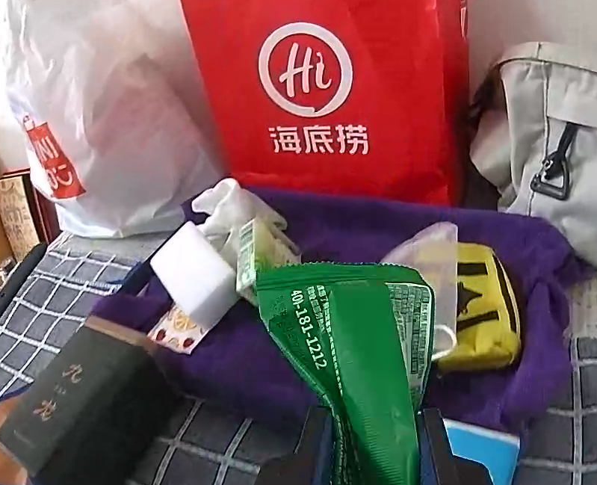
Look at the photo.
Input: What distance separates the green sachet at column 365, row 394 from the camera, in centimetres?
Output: 11.1 cm.
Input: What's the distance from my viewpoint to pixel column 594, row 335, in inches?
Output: 10.8 in.
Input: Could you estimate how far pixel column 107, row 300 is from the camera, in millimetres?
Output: 365 mm.
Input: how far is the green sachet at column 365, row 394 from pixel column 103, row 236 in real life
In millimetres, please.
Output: 477 mm.
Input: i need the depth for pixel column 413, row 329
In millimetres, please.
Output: 135 mm.
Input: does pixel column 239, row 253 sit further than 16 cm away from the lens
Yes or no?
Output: Yes.
